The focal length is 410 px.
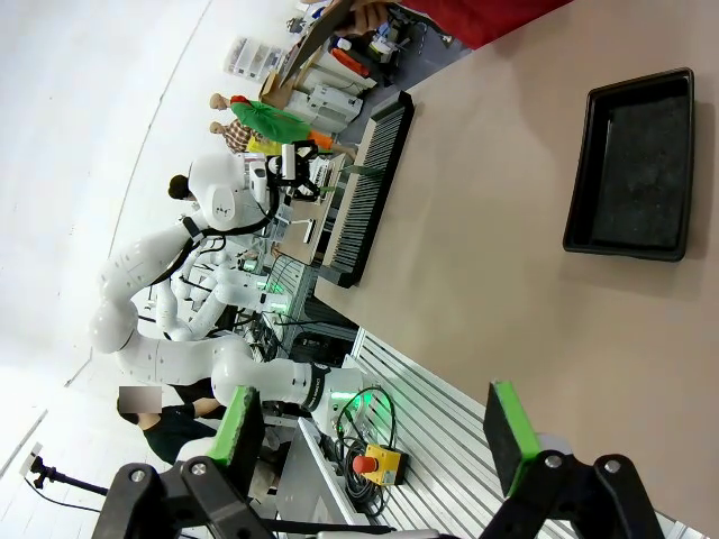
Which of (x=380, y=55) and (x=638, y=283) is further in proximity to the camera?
(x=380, y=55)

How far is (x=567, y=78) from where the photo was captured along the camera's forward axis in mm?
441

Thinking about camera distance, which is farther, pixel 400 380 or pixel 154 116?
pixel 154 116

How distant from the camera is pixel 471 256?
1.824ft

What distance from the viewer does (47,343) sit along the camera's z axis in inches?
170.84

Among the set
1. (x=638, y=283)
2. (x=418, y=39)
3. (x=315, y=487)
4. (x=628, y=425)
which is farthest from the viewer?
(x=418, y=39)

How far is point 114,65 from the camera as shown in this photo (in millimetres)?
4041

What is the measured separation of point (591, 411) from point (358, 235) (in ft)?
2.262

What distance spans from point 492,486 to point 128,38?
588.5cm

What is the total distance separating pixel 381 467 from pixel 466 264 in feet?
1.551

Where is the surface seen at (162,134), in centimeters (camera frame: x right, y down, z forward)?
(-255.5, -184.8, 454.6)

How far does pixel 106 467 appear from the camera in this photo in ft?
8.916

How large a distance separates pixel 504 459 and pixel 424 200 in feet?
2.171

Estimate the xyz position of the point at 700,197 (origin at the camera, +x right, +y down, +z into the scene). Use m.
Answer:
(0.292, -0.069, 0.254)

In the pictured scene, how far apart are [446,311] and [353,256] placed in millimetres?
384

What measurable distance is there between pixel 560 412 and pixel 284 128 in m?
3.889

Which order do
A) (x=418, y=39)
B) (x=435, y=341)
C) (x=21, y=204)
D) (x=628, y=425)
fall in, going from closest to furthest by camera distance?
(x=628, y=425)
(x=435, y=341)
(x=418, y=39)
(x=21, y=204)

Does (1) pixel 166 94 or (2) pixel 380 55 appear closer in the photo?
(2) pixel 380 55

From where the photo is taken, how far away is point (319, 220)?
81.25 inches

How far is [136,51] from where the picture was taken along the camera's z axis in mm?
4112

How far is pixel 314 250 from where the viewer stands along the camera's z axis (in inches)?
78.85

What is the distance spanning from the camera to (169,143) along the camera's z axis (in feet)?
15.140

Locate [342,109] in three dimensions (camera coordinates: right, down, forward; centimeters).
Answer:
(-23.2, -206.7, 467.0)
